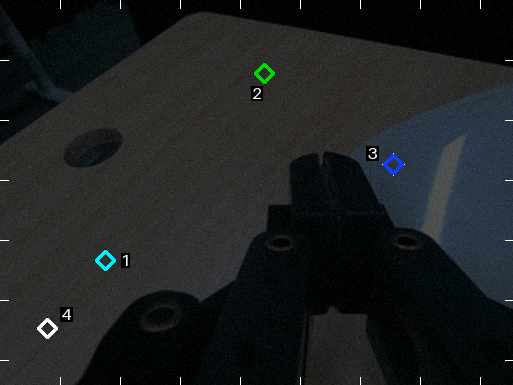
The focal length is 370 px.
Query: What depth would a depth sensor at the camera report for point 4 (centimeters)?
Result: 22.8 cm
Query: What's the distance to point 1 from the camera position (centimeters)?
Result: 25.3 cm
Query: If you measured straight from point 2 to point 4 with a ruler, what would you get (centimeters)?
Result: 27.9 cm
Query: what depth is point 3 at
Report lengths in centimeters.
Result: 10.8 cm
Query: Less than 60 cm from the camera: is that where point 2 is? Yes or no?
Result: yes
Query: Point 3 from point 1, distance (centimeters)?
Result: 20.9 cm
